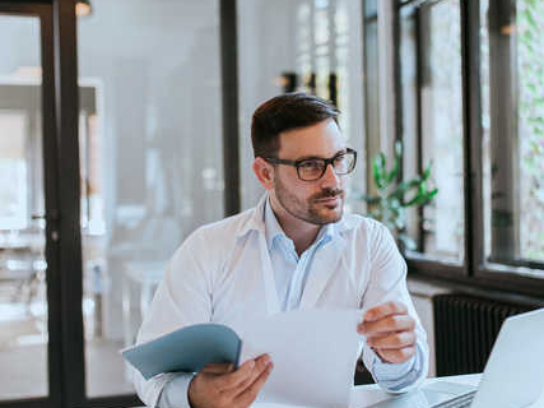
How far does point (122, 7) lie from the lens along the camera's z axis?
13.6ft

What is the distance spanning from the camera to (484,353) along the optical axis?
3430 mm

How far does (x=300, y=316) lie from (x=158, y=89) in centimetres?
308

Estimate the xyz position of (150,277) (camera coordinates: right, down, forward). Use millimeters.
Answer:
(-690, 417, 4212)

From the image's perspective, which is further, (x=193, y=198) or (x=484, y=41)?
(x=193, y=198)

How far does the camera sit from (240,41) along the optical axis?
4351 millimetres

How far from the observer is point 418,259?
13.8 ft

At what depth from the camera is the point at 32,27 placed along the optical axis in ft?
13.0

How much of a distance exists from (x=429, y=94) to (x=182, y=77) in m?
1.42

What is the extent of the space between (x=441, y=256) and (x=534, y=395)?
2.60m

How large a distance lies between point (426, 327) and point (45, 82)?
2.43 metres

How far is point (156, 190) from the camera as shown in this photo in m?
4.20

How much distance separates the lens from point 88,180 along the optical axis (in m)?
4.07

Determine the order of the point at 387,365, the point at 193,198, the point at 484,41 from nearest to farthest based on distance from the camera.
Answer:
the point at 387,365 → the point at 484,41 → the point at 193,198

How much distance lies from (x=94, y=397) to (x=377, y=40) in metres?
2.68

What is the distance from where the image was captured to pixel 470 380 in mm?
1784

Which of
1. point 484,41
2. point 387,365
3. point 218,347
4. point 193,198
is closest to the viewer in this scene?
point 218,347

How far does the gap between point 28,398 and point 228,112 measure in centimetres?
191

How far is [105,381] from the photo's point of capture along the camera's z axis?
4.09m

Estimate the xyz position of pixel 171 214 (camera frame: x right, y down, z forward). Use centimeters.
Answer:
(-58, 6, 424)

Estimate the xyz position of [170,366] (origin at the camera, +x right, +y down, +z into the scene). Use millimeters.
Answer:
(-204, 326, 1483)

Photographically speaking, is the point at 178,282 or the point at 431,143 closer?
the point at 178,282

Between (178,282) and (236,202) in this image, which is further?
(236,202)
